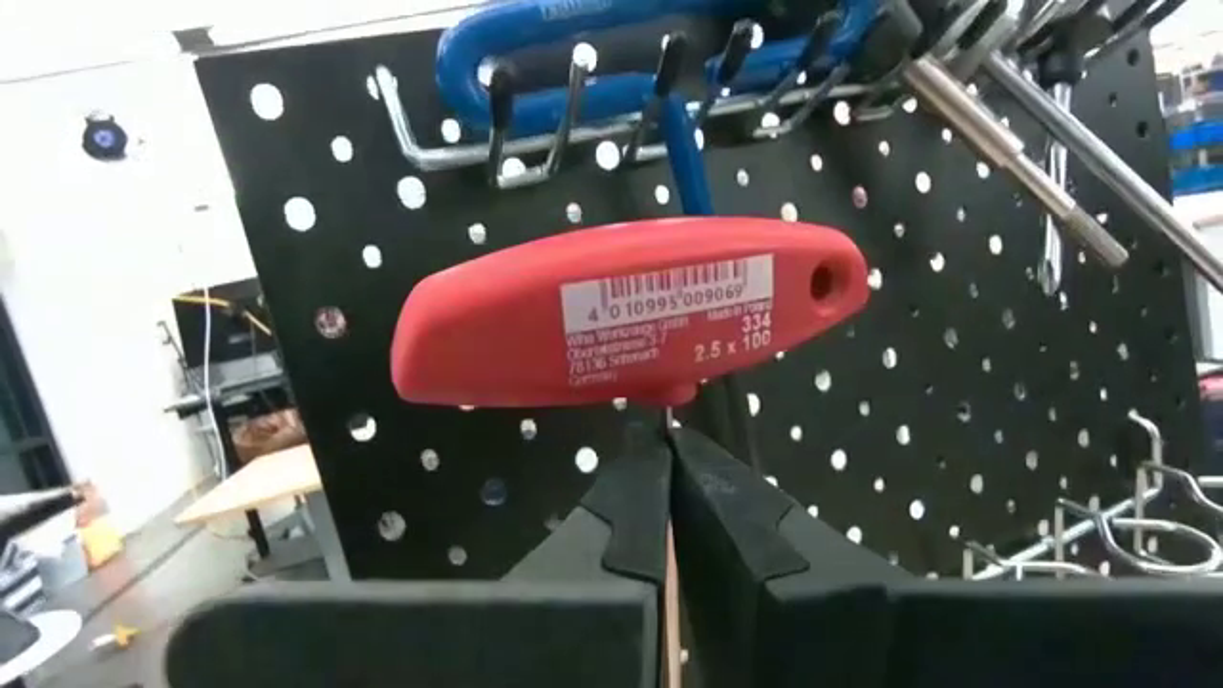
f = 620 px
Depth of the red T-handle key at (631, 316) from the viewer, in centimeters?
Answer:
9.1
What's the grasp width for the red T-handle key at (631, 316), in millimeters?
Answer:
27
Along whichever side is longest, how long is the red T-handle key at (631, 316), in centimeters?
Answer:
7.3
